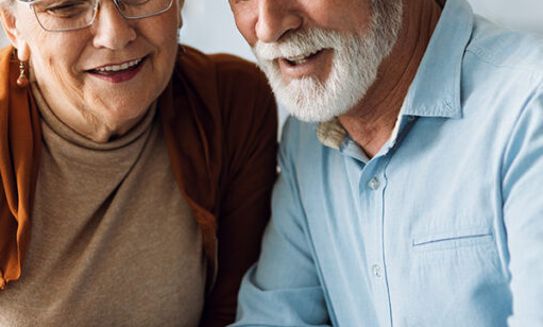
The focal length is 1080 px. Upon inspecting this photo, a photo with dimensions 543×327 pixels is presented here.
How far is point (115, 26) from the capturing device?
4.66 ft

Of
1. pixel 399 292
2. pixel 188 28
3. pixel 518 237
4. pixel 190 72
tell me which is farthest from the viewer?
pixel 188 28

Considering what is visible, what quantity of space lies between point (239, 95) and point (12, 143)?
39 cm

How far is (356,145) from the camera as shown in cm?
147

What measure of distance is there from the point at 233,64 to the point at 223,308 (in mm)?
398

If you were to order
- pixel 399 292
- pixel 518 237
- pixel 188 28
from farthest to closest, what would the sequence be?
pixel 188 28 > pixel 399 292 > pixel 518 237

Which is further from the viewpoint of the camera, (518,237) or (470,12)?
(470,12)

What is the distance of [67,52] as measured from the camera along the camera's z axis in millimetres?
1448

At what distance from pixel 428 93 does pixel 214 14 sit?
448 cm

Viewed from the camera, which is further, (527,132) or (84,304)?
(84,304)

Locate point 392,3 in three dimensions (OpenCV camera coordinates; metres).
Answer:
(0.16, -0.21, 1.42)

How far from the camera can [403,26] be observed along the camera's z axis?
4.76 feet

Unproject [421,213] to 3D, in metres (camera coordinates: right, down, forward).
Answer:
(0.19, 0.06, 1.34)

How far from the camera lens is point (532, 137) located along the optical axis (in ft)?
3.86

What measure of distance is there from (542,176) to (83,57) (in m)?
0.64

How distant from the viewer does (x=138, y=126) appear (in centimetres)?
161

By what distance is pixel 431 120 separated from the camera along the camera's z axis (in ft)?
4.47

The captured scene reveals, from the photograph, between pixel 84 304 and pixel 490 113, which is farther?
pixel 84 304

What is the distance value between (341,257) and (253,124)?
0.31m

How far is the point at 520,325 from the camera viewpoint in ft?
3.52

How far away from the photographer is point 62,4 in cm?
143

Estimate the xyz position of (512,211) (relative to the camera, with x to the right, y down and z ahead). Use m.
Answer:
(0.26, 0.05, 1.17)

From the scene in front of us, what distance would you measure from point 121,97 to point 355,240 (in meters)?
0.37
